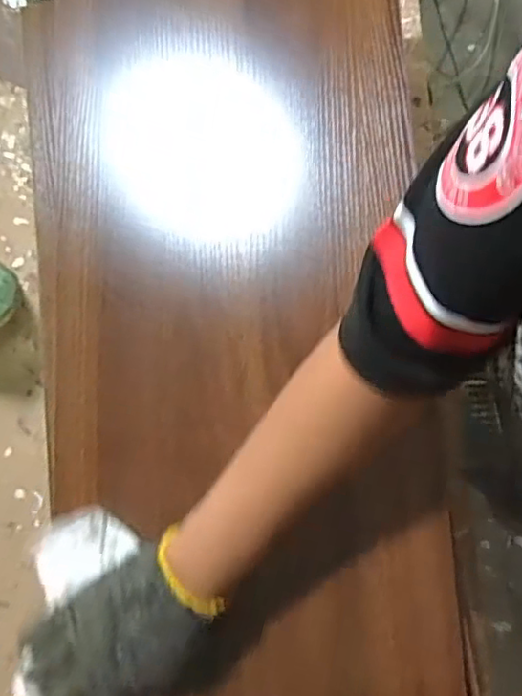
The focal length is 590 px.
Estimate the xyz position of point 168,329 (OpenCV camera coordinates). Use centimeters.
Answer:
(-7.4, -1.9, 51.7)

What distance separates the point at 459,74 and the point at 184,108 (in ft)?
3.957

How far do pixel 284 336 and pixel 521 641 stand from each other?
3.758ft

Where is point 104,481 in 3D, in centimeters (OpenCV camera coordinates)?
(-11.9, 10.3, 50.3)

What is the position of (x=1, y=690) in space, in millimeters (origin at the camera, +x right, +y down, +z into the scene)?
(-243, 328, 644)

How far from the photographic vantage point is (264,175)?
49.6 cm

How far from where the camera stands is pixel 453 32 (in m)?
1.443

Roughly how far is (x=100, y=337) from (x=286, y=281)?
16.6 cm

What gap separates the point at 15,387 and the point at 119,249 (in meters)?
0.234

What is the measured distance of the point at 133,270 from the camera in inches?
20.85

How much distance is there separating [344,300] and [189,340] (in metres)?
0.135

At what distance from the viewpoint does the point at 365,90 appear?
488 millimetres

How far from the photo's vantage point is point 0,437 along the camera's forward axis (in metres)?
0.671

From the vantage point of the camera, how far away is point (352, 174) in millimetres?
483

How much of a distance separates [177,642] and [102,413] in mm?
184

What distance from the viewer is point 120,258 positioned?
1.750ft

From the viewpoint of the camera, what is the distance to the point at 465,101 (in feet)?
4.582

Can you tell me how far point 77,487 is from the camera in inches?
20.11
